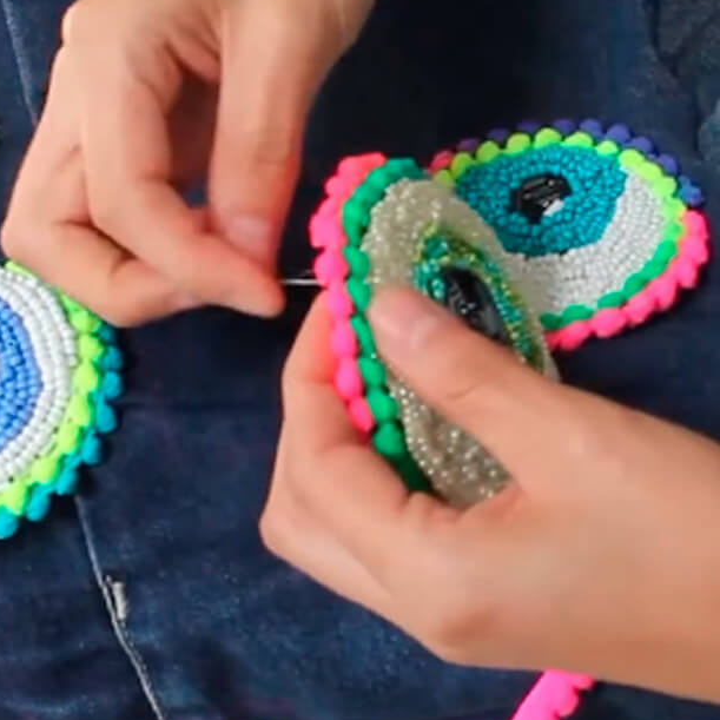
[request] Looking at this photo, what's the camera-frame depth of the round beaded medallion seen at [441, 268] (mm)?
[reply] Around 632 millimeters
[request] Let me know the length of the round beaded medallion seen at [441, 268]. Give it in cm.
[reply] Around 8.0 centimeters
